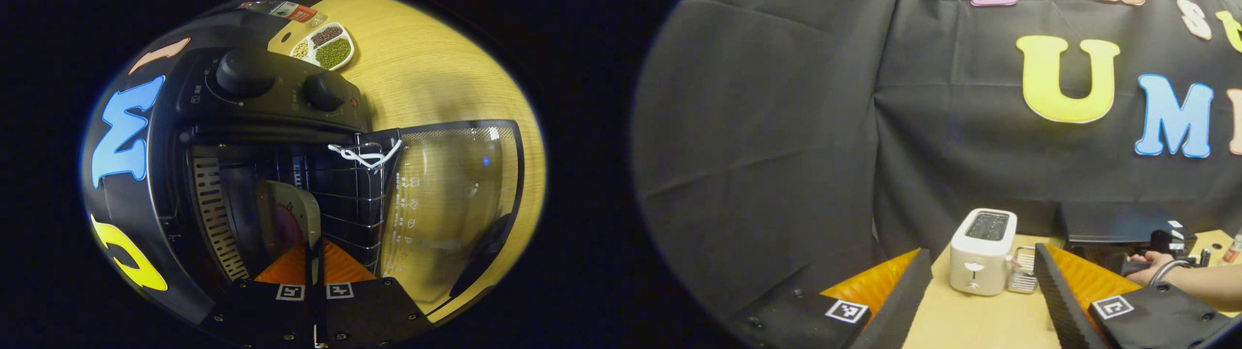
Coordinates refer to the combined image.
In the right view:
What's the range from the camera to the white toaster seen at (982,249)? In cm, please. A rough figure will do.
46 centimetres
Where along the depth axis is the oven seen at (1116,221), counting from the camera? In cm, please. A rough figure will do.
42 centimetres
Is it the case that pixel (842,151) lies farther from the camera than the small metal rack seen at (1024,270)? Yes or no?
yes
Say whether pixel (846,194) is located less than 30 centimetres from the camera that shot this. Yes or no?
no
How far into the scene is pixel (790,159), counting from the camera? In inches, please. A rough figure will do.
21 inches
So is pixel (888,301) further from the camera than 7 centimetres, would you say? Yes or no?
yes
